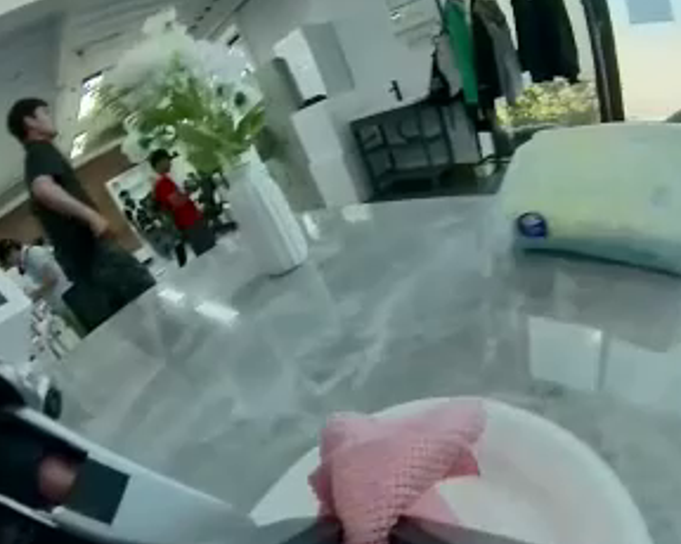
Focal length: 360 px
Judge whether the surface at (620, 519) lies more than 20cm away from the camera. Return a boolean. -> False
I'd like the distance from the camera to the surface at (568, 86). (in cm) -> 241.0
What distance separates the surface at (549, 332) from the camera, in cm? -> 17.8
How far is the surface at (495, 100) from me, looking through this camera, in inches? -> 94.8
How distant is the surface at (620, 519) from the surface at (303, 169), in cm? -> 392.0
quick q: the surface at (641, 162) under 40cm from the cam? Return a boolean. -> True
